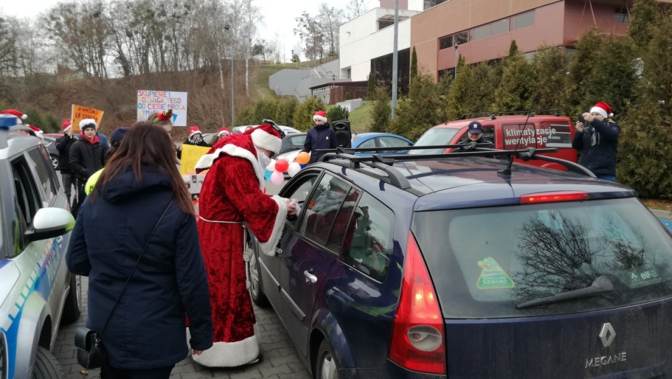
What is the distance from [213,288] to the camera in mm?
3828

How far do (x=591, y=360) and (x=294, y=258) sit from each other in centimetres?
208

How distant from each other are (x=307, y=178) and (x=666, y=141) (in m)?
9.65

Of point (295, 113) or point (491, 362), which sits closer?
point (491, 362)

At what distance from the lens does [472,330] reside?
2076 millimetres

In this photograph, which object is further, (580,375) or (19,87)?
(19,87)

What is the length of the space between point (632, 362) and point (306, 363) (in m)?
1.94

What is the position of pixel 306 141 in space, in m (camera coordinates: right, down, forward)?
(-0.59, -0.97, 10.16)

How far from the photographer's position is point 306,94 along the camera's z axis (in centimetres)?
6228

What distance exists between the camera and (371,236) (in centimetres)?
267

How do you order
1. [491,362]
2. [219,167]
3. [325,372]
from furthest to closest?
1. [219,167]
2. [325,372]
3. [491,362]

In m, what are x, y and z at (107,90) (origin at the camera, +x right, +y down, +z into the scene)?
(-26.21, -11.40, 57.81)

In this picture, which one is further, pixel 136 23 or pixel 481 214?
pixel 136 23

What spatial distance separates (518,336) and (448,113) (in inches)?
657

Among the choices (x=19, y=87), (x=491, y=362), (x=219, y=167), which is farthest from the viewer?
(x=19, y=87)

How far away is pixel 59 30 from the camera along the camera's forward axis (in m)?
56.9

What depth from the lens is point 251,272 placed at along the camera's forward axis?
5.55 m

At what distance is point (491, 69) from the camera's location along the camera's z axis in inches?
665

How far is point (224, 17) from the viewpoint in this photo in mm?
58500

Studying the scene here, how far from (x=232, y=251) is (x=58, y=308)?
4.31 ft

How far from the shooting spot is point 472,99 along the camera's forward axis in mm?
17203

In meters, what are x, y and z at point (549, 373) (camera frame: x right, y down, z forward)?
(0.88, 0.76, 2.09)

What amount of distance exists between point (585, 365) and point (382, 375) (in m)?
0.86
